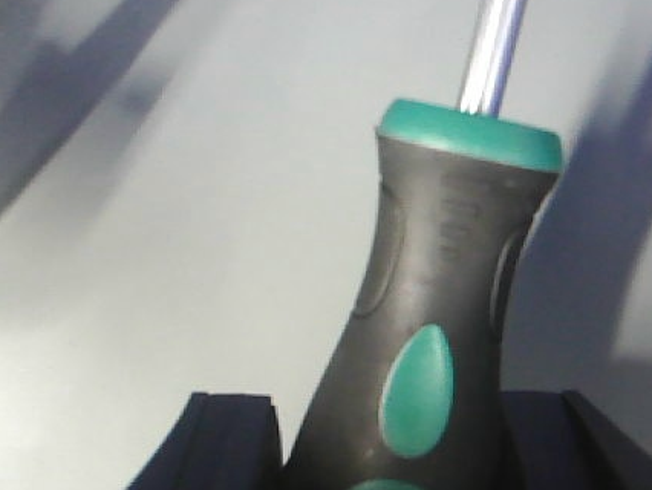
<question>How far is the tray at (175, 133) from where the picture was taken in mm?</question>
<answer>224</answer>
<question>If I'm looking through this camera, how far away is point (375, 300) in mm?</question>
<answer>99</answer>
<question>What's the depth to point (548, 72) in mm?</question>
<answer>183</answer>
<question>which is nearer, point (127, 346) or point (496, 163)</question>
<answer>point (496, 163)</answer>
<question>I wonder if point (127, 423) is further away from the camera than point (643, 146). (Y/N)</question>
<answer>Y</answer>
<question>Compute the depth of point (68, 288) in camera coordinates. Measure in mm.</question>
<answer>221</answer>
